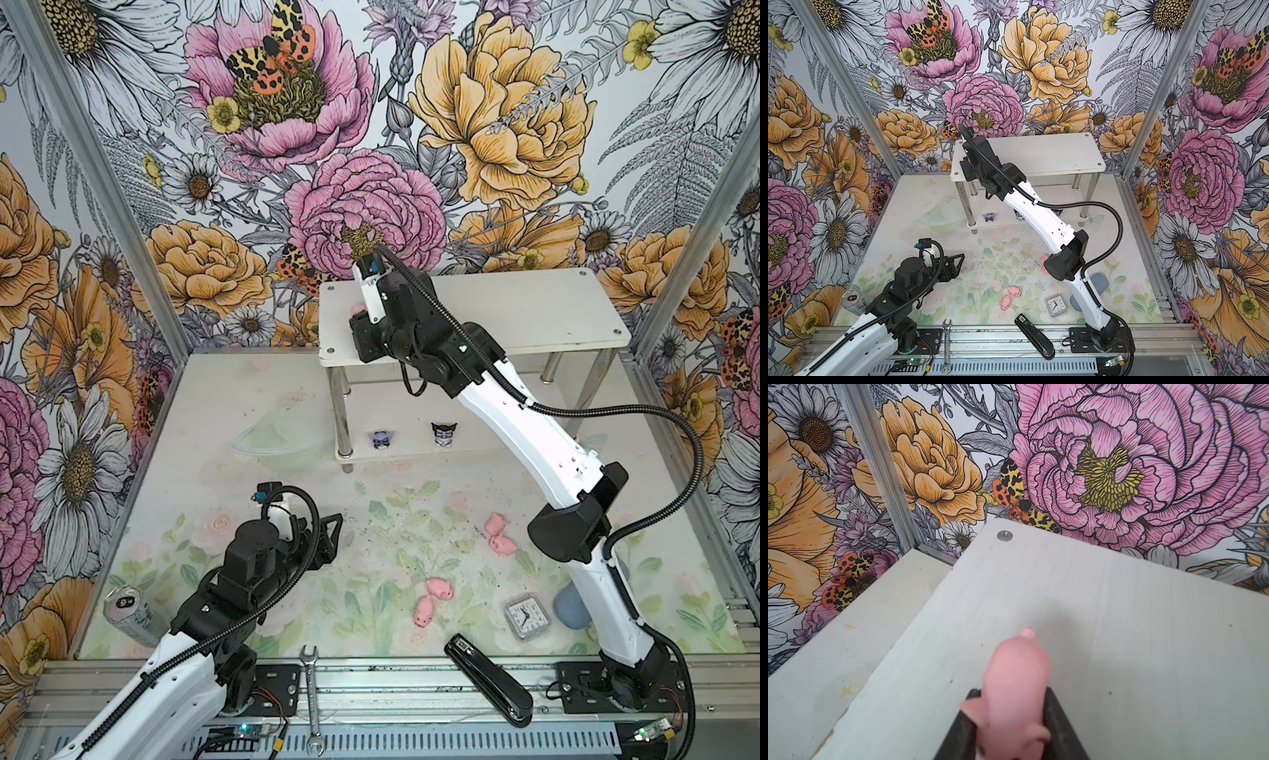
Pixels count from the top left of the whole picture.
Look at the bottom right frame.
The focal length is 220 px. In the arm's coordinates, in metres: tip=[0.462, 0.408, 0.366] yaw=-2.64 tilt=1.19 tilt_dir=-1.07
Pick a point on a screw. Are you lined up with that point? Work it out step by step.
Screw: at (1005, 535)
Spot straight below the gripper: (1007, 706)
Error right in the picture: about -0.002 m
Error up in the picture: about 0.111 m
Picture right, in the arm's axes = (cos(yaw), sin(yaw)) = (cos(-2.64), sin(-2.64)) = (-0.877, -0.481)
Picture up, in the arm's axes = (-sin(yaw), cos(yaw)) = (0.481, -0.877)
Move = error right * picture right + error up * picture up = -0.002 * (-0.877, -0.481) + 0.111 * (0.481, -0.877) = (0.055, -0.096) m
Target = tip + move = (0.462, 0.408) + (0.055, -0.096) = (0.517, 0.312) m
Distance to move = sqrt(0.055^2 + (-0.096)^2) = 0.111 m
Lined up (within 0.02 m)? 0.111 >= 0.02, so no
